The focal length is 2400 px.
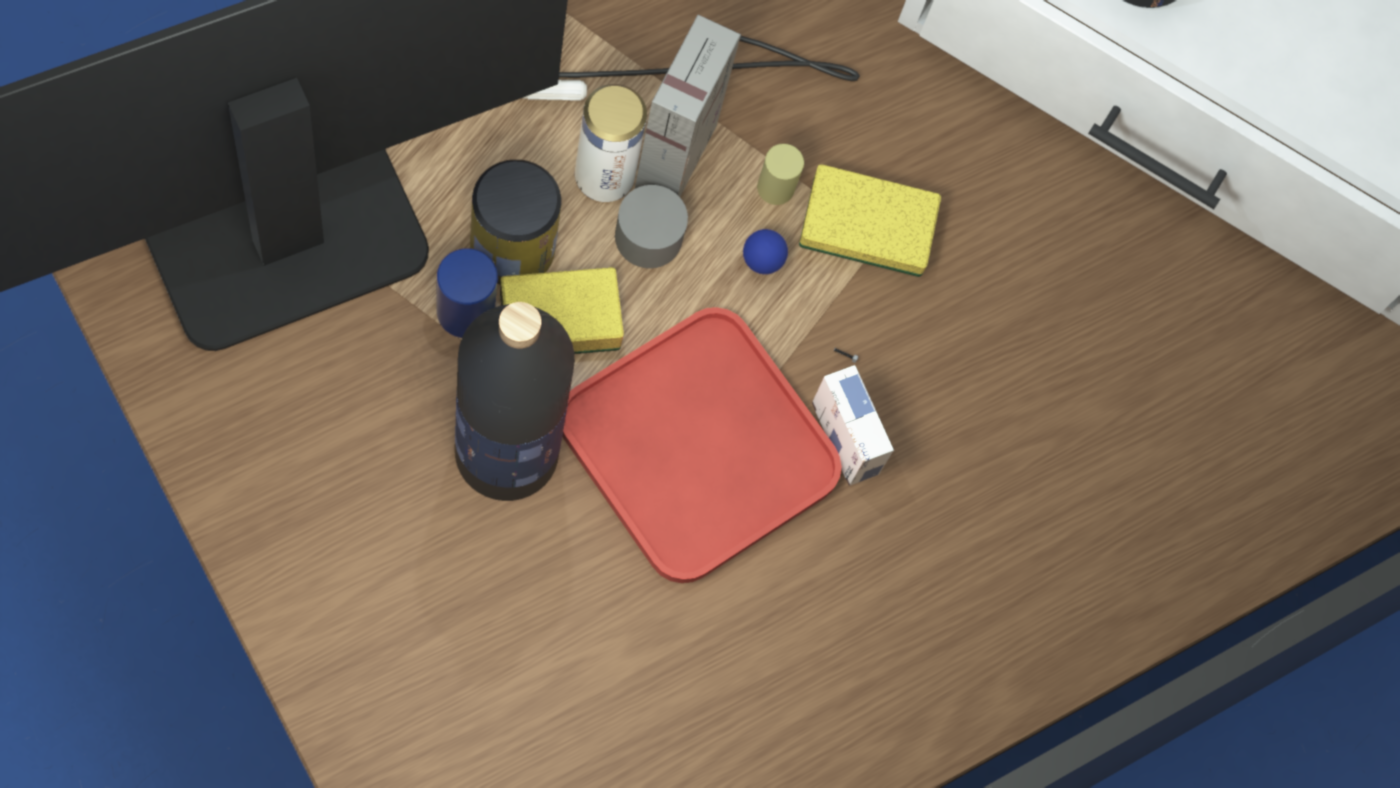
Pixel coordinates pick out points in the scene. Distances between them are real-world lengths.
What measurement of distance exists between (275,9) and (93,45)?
3.749 ft

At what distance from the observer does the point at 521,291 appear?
203.0 cm

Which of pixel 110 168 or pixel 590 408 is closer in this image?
pixel 110 168

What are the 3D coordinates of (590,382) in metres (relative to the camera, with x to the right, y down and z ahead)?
(-0.093, -0.010, 2.033)

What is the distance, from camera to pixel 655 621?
1.989 meters

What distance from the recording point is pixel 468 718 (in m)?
1.946

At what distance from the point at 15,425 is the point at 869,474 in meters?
1.057

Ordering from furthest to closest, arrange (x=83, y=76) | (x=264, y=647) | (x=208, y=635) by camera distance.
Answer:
(x=208, y=635) → (x=264, y=647) → (x=83, y=76)

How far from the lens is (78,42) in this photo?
9.058 ft

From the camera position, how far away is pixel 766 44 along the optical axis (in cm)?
216.6

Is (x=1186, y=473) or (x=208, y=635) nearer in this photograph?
(x=1186, y=473)

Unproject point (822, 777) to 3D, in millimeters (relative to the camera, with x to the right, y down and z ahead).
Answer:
(100, 314, 1962)

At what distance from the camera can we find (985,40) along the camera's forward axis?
2117mm

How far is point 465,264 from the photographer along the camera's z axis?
6.503 ft

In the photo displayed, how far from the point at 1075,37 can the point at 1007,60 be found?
4.00 inches

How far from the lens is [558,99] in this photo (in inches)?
83.59

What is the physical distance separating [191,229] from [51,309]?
2.211ft
